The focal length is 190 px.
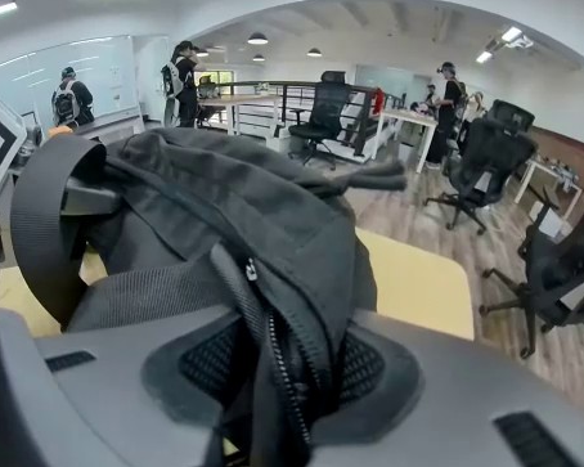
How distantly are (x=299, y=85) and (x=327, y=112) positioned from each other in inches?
30.86

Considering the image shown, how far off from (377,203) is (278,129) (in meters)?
1.753

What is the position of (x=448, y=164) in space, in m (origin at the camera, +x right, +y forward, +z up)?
(1.465, 1.454, 0.598)

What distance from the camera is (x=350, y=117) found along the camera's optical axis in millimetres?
2180

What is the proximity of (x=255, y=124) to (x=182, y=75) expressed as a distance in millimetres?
1586

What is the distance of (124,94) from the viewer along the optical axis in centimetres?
264.2

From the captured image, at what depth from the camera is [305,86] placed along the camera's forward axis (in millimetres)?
2329

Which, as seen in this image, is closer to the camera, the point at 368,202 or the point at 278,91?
the point at 368,202

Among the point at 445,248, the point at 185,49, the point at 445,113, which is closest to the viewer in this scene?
the point at 445,248

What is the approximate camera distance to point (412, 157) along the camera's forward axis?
2960 millimetres

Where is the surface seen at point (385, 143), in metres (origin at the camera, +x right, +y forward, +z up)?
(1.929, 3.481, 1.791)

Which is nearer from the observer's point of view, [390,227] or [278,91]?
[390,227]

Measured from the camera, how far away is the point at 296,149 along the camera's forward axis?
8.397 feet

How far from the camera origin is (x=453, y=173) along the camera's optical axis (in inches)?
52.55

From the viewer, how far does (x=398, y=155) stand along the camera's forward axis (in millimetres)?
2998

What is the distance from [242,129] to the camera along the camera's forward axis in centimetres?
341.3

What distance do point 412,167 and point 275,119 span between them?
7.341 feet

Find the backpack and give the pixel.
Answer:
[221, 211]
